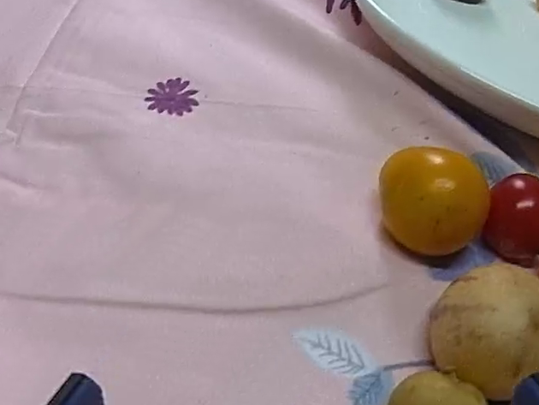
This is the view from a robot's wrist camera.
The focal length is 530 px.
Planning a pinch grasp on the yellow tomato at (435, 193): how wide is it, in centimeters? 3.8
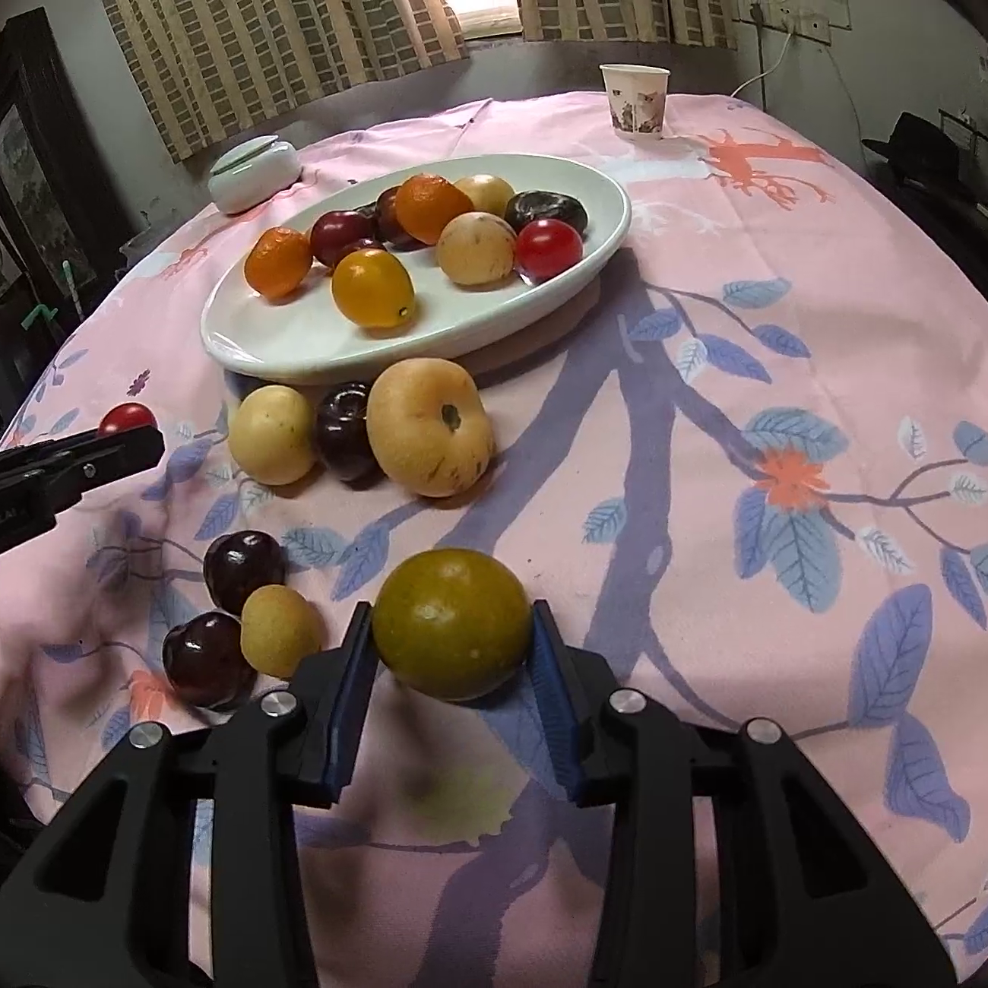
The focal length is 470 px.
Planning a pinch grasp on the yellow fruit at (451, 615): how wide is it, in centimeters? 3.9
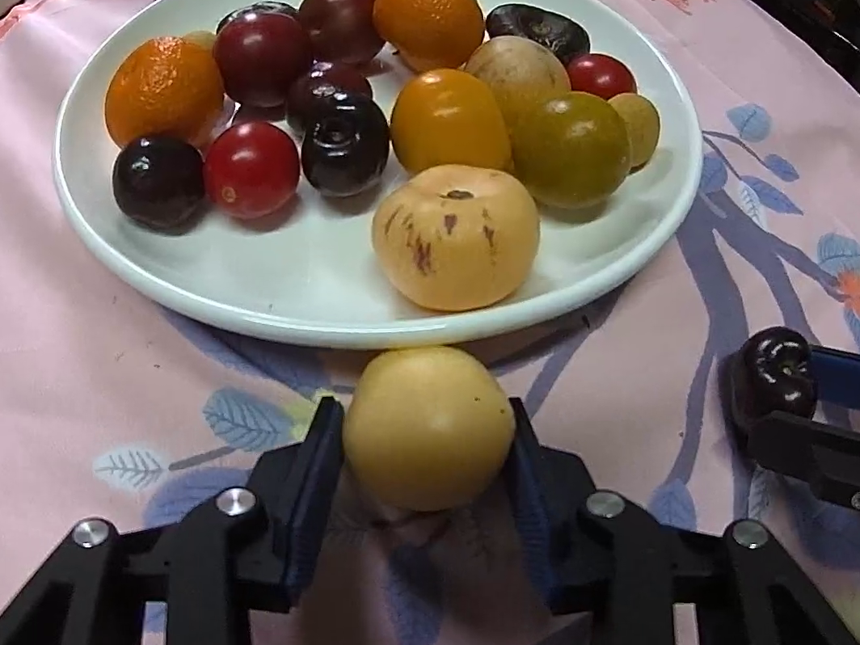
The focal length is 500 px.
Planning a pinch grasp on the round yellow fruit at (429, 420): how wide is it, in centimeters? 3.6
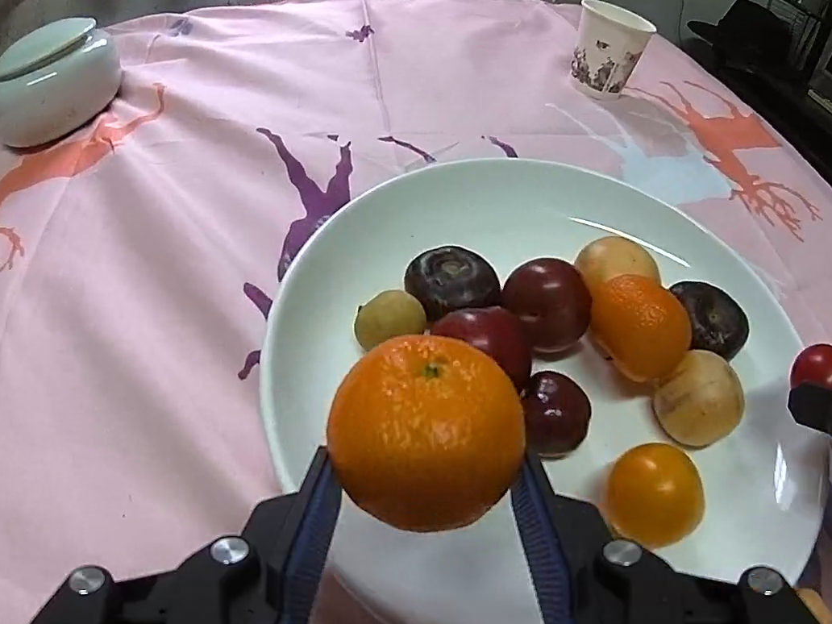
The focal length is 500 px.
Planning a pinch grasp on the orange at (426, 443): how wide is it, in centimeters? 4.3
